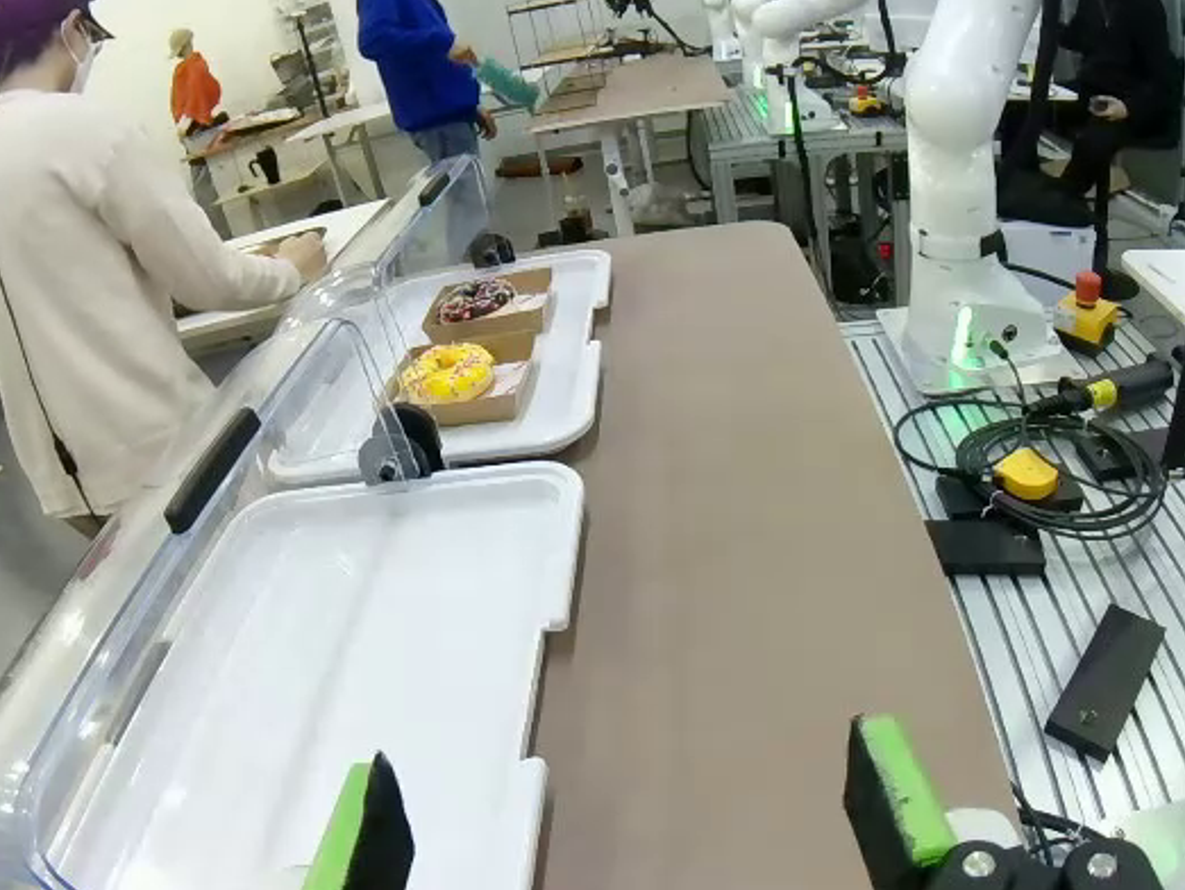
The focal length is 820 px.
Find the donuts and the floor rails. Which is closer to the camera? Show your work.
Donuts: at (443, 371), depth ≈ 79.4 cm
Floor rails: at (1009, 655), depth ≈ 59.8 cm
Compare the depths: 59.8 < 79.4
Closer to the camera: floor rails
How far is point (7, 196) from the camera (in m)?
0.75
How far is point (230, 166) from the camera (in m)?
4.40
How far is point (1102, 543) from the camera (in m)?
0.66
